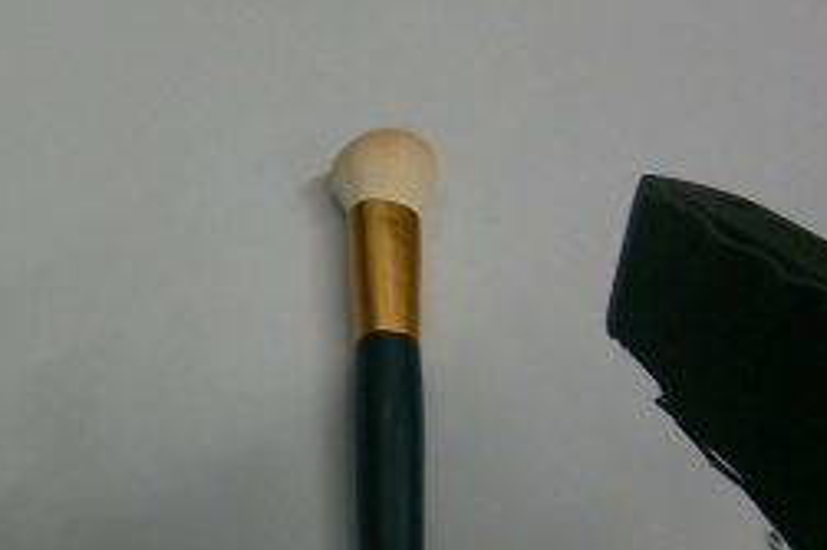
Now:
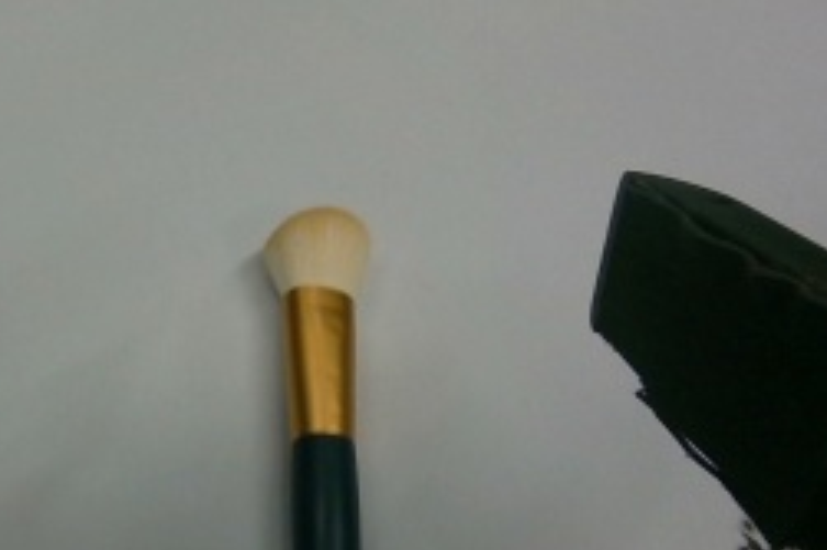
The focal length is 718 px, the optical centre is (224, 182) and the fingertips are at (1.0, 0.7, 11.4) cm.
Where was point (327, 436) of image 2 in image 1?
[394, 334]
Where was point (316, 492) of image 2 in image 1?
[383, 386]
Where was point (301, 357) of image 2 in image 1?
[367, 263]
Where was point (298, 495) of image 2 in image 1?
[363, 392]
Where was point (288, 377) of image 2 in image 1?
[353, 283]
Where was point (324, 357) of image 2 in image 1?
[391, 263]
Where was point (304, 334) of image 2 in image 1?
[371, 242]
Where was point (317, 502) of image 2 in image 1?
[384, 394]
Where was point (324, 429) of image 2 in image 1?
[390, 329]
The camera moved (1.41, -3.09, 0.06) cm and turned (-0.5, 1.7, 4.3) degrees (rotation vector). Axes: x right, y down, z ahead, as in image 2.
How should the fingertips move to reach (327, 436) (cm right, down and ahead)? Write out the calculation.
In image 1: (394, 334)
Lens distortion: small
Corrected for the turn = (394, 334) rotated by (0.5, -1.7, -4.3) degrees = (382, 314)
Disparity in y = 314 - 436 = -122 px
Pixels from centre = 314 - 182 = 132 px
Depth = (focal length * move down - pixels from centre * move ahead) / disparity = (718 * (-3.09) - 132 * 0.06) / (-122) = (-2218.62 - 7.92) / (-122) = -2226.54 / (-122) = 18.3 cm
Right of the camera = (x - centre x) * depth / focal length = (327 - 224) * 18.3 / 718 = 2.6 cm
Down from the camera = (y - centre y) * depth / focal length = (436 - 182) * 18.3 / 718 = 6.5 cm
Offset = (right, down, depth) - fingertips = (2.6, 6.5, 18.3) - (1.0, 0.7, 11.4) = (1.6, 5.8, 6.9) cm
Between the fingers? no
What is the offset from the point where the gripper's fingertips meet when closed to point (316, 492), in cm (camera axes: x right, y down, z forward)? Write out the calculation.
In image 1: (383, 386)
Lens distortion: small
Corrected for the turn = (383, 386) rotated by (0.5, -1.7, -4.3) degrees = (375, 366)
Disparity in y = 366 - 492 = -126 px
Pixels from centre = 366 - 182 = 184 px
Depth = (focal length * move down - pixels from centre * move ahead) / disparity = (718 * (-3.09) - 184 * 0.06) / (-126) = (-2218.62 - 11.04) / (-126) = -2229.66 / (-126) = 17.7 cm
Right of the camera = (x - centre x) * depth / focal length = (316 - 224) * 17.7 / 718 = 2.3 cm
Down from the camera = (y - centre y) * depth / focal length = (492 - 182) * 17.7 / 718 = 7.6 cm
Offset = (right, down, depth) - fingertips = (2.3, 7.6, 17.7) - (1.0, 0.7, 11.4) = (1.3, 6.9, 6.3) cm
Between the fingers? no
